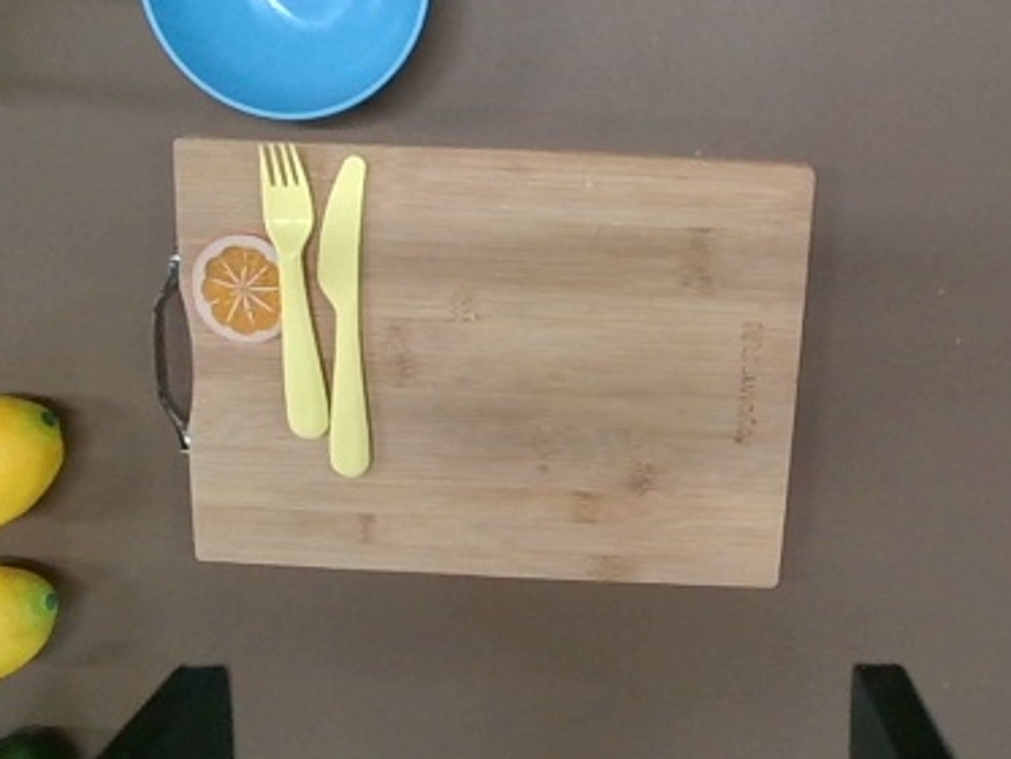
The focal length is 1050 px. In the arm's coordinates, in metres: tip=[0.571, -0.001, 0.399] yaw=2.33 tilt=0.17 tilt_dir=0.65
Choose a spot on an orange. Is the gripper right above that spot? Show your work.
Orange: pixel (237, 299)
Where the gripper would land: (603, 216)
Error right in the image ≈ -0.193 m
Error up in the image ≈ -0.040 m
Image right, in the arm's axes = (cos(yaw), sin(yaw)) = (cos(2.33), sin(2.33)) = (-0.688, 0.725)
Image up, in the arm's axes = (-sin(yaw), cos(yaw)) = (-0.725, -0.688)
Move = error right * image right + error up * image up = -0.193 * (-0.688, 0.725) + (-0.040) * (-0.725, -0.688) = (0.162, -0.112) m
New position = tip + move = (0.571, -0.001) + (0.162, -0.112) = (0.733, -0.113) m
Distance to move = sqrt(0.162^2 + (-0.112)^2) = 0.197 m
Lined up (within 0.02 m)? 0.197 >= 0.02, so no
